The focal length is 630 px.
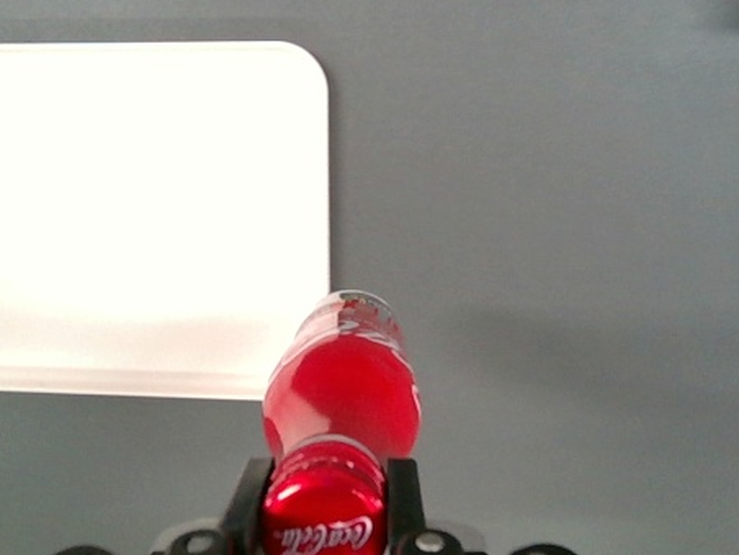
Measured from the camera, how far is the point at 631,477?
0.507 metres

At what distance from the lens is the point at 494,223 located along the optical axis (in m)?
0.467

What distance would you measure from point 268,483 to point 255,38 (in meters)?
0.377

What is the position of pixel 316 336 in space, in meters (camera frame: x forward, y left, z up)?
(0.211, 0.018, -0.020)

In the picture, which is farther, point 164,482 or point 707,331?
point 164,482

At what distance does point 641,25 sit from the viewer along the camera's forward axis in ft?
1.417

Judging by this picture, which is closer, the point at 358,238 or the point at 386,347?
the point at 386,347

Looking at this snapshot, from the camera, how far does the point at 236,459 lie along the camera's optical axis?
520 mm

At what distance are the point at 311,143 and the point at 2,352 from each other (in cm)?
30.6

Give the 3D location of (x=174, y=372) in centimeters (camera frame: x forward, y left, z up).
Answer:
(50.3, 15.7, -7.6)

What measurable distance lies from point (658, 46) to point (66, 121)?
42.8 centimetres

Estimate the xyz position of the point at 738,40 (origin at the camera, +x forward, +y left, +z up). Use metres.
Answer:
(0.431, -0.253, 0.163)

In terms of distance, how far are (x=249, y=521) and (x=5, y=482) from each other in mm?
517

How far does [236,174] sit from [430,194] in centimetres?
14.5

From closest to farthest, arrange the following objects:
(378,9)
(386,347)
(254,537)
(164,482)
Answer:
1. (254,537)
2. (386,347)
3. (378,9)
4. (164,482)

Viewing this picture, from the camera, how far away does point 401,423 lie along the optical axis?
18.6 cm

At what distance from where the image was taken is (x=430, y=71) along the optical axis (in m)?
0.445

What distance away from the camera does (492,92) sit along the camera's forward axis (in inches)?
17.58

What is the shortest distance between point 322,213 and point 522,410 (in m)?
0.219

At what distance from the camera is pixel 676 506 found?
1.675 feet

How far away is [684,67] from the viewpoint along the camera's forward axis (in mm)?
437

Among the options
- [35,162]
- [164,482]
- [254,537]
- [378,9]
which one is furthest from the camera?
[164,482]

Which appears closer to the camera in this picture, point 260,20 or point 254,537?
point 254,537
